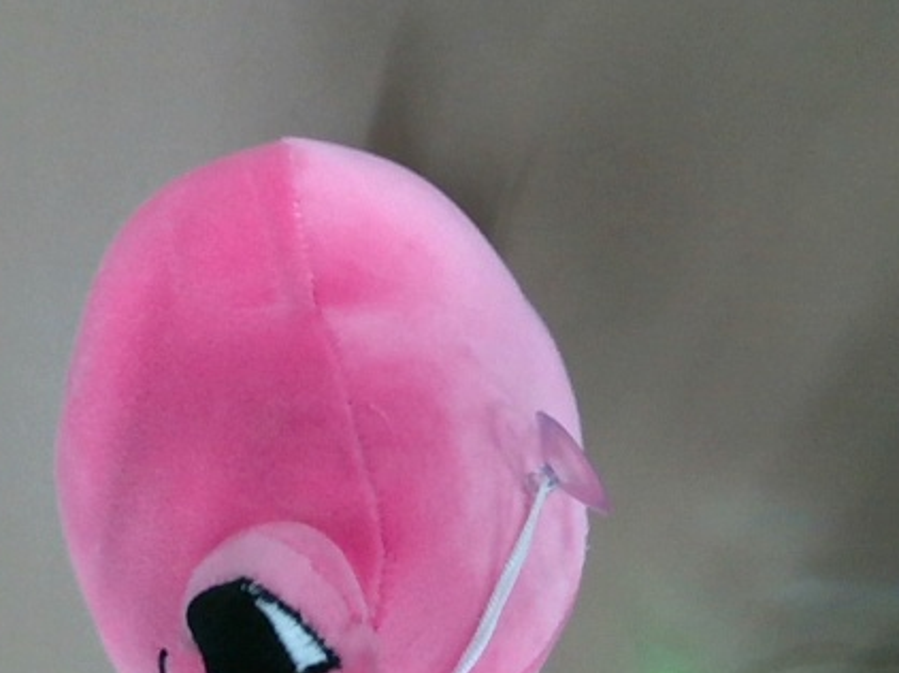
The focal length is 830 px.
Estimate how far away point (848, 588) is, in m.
0.749
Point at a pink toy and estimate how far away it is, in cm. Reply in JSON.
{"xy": [327, 475], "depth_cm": 18.5}
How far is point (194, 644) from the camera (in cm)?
16.4
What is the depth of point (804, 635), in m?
0.785
